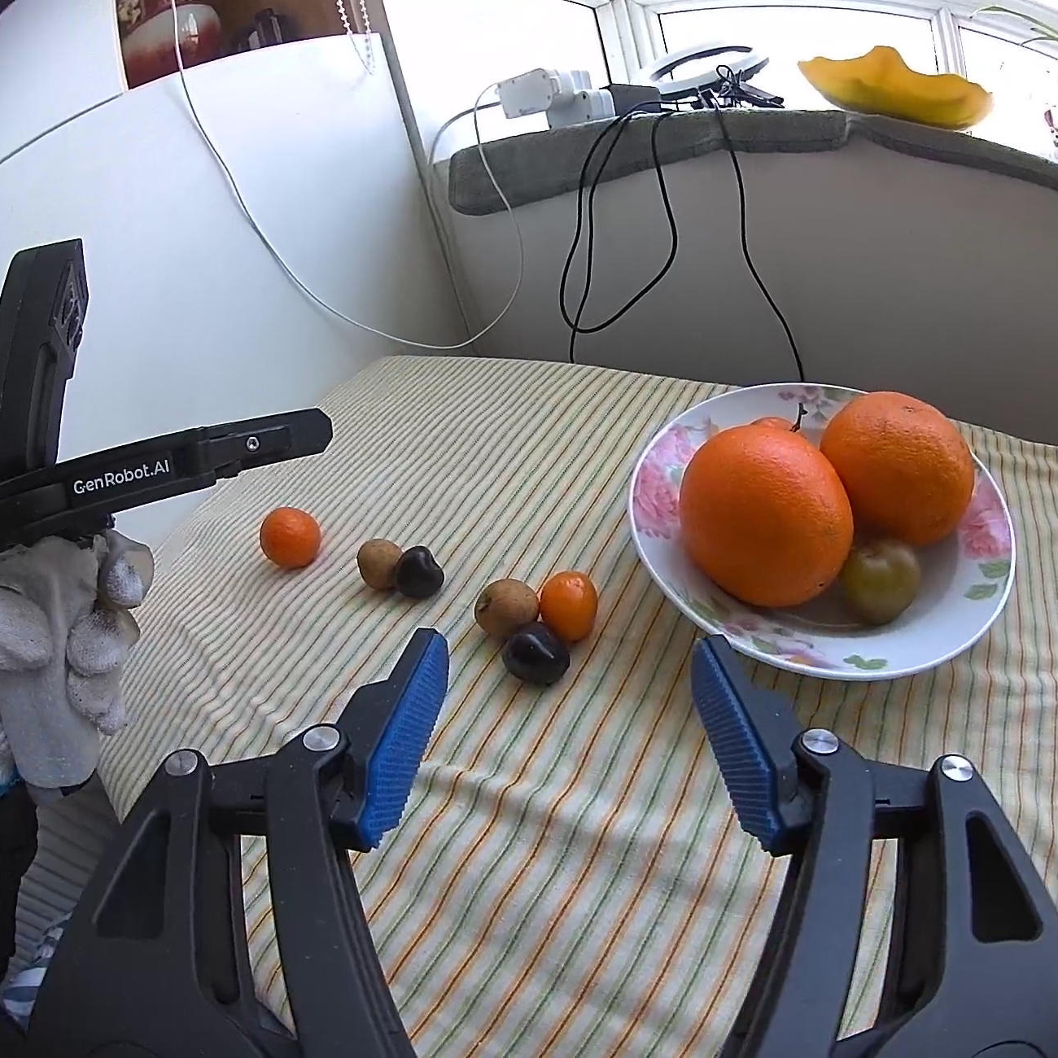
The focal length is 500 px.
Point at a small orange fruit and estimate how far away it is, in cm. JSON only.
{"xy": [568, 596], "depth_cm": 20.0}
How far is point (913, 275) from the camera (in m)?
0.308
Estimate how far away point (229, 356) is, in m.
0.365
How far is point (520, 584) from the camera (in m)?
0.207
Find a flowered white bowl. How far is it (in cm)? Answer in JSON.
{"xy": [966, 585], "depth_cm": 15.1}
